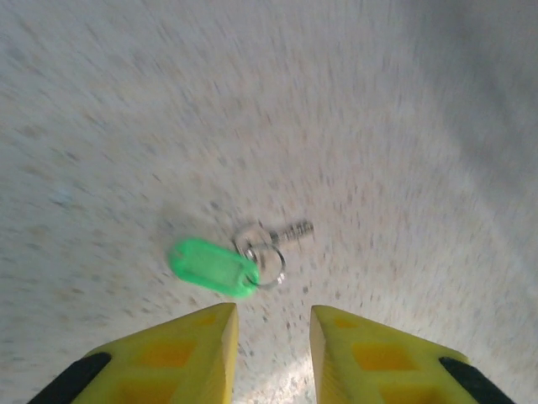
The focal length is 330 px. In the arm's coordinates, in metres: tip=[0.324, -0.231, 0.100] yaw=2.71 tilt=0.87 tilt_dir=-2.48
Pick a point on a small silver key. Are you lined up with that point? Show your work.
Small silver key: pixel (286, 232)
Where the gripper would land if lowered vertically: (194, 309)
Offset right in the picture ≈ 0.052 m
Offset up in the picture ≈ 0.044 m
Picture right, in the arm's axes = (cos(yaw), sin(yaw)) = (cos(2.71), sin(2.71)) = (-0.908, 0.418)
Picture up, in the arm's axes = (-sin(yaw), cos(yaw)) = (-0.418, -0.908)
Move = offset right × picture right + offset up × picture up = 0.052 × (-0.908, 0.418) + 0.044 × (-0.418, -0.908) = (-0.066, -0.018) m
Target = tip + move = (0.324, -0.231) + (-0.066, -0.018) = (0.258, -0.249) m
Length of the move = √((-0.066)² + (-0.018)²) = 0.068 m
Lined up (within 0.02 m)? 0.068 ≥ 0.02, so no
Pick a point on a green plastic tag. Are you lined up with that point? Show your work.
Green plastic tag: pixel (213, 268)
Where the gripper would land if lowered vertically: (194, 309)
Offset right in the picture ≈ 0.008 m
Offset up in the picture ≈ 0.021 m
Picture right, in the arm's axes = (cos(yaw), sin(yaw)) = (cos(2.71), sin(2.71)) = (-0.908, 0.418)
Picture up, in the arm's axes = (-sin(yaw), cos(yaw)) = (-0.418, -0.908)
Move = offset right × picture right + offset up × picture up = 0.008 × (-0.908, 0.418) + 0.021 × (-0.418, -0.908) = (-0.016, -0.016) m
Target = tip + move = (0.324, -0.231) + (-0.016, -0.016) = (0.308, -0.247) m
Length of the move = √((-0.016)² + (-0.016)²) = 0.023 m
Lined up (within 0.02 m)? 0.023 ≥ 0.02, so no
